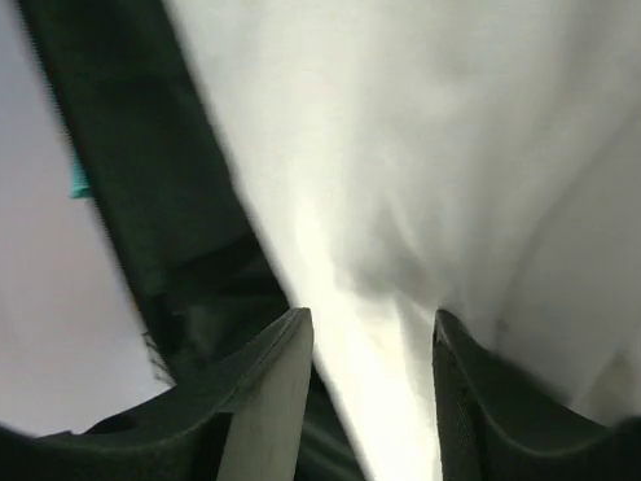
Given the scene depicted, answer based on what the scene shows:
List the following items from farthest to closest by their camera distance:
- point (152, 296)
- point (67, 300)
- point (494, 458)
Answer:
1. point (67, 300)
2. point (152, 296)
3. point (494, 458)

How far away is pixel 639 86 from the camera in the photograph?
0.367ft

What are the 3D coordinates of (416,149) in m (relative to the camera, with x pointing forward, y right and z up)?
(0.150, 0.026, 0.025)

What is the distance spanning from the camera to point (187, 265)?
338mm

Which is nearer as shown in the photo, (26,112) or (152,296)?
(152,296)

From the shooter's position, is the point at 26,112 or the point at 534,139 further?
the point at 26,112

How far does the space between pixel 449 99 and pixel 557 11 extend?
0.032m

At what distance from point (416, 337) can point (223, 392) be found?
0.093 metres

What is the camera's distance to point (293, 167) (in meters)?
0.198

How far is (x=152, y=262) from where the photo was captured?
0.331m

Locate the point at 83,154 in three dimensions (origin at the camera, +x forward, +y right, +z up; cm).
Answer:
(30.3, -12.0, 4.4)

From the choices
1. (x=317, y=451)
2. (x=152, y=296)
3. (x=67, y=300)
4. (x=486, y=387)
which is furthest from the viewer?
(x=67, y=300)

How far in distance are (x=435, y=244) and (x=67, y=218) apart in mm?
651

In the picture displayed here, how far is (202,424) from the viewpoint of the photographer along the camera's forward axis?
0.242 ft

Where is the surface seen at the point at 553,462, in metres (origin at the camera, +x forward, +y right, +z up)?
(0.042, 0.019, -0.018)

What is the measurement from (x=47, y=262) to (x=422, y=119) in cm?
67.0

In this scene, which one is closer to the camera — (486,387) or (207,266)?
(486,387)

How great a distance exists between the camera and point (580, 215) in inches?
4.88

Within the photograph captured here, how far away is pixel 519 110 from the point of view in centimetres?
12.6

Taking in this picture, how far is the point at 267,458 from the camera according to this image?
0.333 ft

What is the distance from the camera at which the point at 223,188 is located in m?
0.330

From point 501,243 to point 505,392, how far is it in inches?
2.39

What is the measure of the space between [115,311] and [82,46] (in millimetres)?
554
